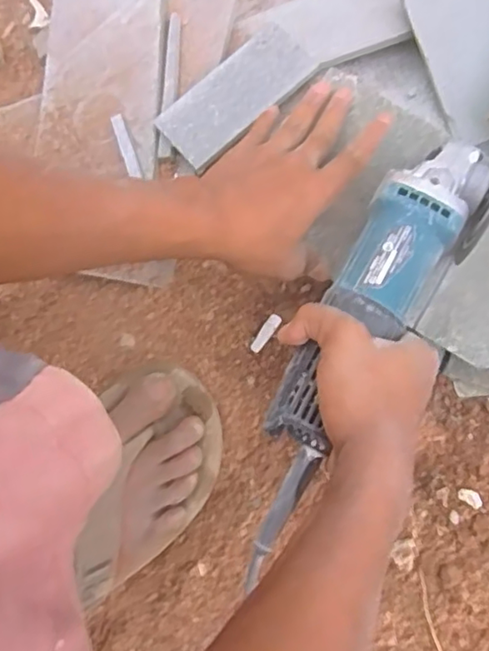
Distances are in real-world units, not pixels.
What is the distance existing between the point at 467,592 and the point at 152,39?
557mm

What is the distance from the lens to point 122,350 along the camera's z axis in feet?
1.821

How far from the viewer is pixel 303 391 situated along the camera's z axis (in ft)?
1.281

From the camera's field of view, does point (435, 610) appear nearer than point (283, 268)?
No

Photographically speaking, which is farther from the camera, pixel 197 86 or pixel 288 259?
pixel 197 86

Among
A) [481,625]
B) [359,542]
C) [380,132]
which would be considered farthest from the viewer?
[481,625]

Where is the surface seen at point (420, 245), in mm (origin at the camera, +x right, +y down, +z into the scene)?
(119, -55, 402)

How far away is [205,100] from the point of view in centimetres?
54.2

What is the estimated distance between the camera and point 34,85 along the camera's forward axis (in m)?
0.667

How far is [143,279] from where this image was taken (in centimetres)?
56.8

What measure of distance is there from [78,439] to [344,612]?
0.199m

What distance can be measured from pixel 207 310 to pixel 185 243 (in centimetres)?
17.6

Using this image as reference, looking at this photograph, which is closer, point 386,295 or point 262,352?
point 386,295

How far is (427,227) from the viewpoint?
40.3 centimetres

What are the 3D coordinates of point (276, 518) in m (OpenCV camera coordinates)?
(0.021, 0.118, 0.401)

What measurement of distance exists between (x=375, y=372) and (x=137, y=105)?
1.179 ft

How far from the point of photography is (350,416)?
13.67 inches

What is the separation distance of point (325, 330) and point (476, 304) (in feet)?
0.570

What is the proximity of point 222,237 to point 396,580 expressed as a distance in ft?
1.031

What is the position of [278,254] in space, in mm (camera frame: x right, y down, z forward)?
(24, -51, 419)

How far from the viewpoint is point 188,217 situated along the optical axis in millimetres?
372

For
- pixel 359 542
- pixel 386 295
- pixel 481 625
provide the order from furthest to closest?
pixel 481 625
pixel 386 295
pixel 359 542

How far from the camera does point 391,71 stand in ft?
1.829
